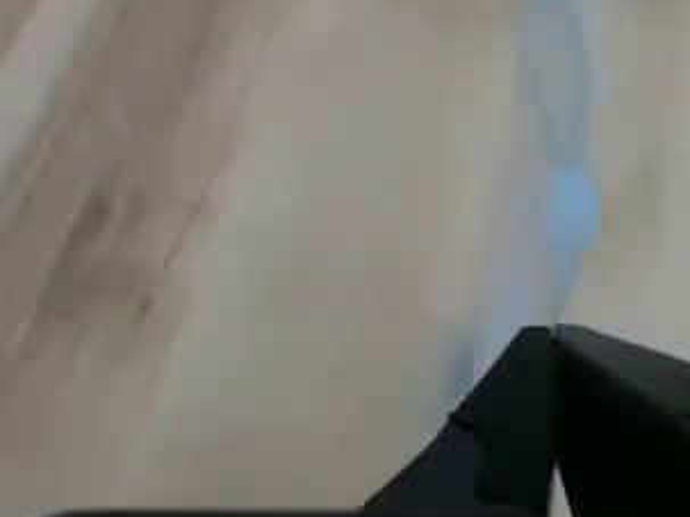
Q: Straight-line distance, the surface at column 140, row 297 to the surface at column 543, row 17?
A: about 211 millimeters
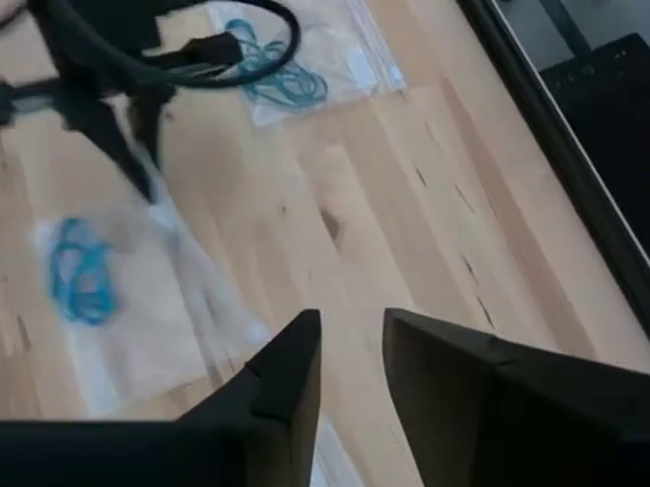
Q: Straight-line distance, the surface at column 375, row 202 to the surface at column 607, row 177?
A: about 410 millimeters
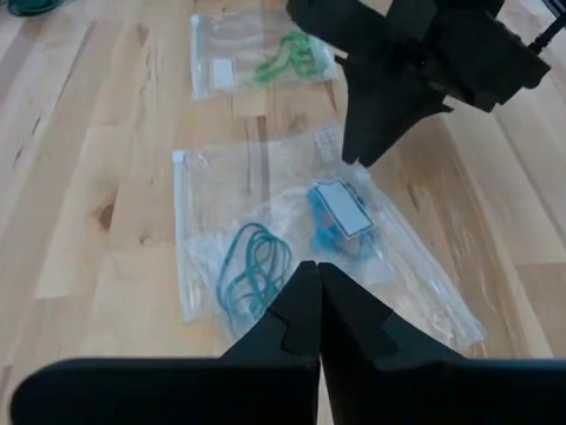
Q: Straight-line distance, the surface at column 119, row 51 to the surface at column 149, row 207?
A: about 238 millimeters
